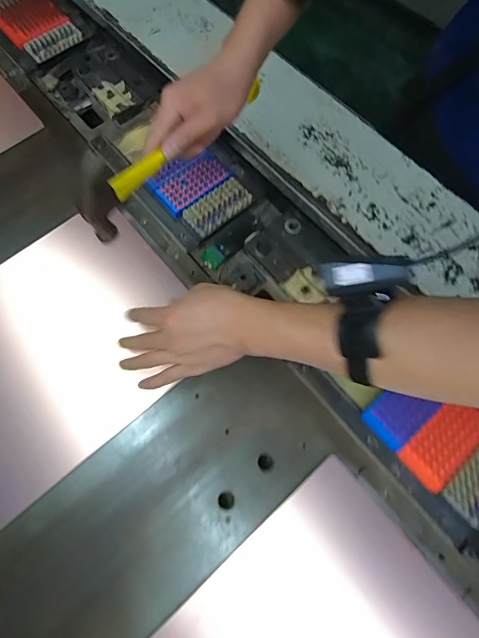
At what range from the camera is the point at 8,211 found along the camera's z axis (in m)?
0.563

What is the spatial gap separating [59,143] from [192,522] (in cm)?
59.2

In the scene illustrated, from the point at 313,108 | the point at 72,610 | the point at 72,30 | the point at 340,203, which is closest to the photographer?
the point at 72,610

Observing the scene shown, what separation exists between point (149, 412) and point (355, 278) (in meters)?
0.301

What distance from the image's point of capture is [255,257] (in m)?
0.558

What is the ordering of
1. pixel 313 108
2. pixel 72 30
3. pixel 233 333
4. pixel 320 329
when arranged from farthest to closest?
pixel 72 30
pixel 313 108
pixel 233 333
pixel 320 329

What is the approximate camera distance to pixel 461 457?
0.472m

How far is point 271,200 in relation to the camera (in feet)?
1.965

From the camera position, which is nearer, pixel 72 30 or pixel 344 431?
pixel 344 431

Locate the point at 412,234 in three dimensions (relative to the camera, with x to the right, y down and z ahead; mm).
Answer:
(226, -115, 514)

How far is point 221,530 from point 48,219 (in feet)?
1.556

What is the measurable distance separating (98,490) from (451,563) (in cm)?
39.2

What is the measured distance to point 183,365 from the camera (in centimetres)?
43.1

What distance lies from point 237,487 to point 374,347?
0.840ft

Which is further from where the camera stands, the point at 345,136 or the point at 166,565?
the point at 345,136

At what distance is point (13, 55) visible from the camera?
659 millimetres

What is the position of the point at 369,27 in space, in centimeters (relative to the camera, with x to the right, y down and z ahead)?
(57.5, -130.5, 162.0)

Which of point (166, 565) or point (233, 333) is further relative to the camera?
point (166, 565)

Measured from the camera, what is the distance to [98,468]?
46.5 centimetres

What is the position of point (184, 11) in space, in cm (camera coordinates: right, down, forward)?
(-9.8, -54.1, 62.0)

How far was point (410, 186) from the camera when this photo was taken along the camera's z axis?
53.6 cm

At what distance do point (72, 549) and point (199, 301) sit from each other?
310mm

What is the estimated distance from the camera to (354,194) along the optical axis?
0.529m
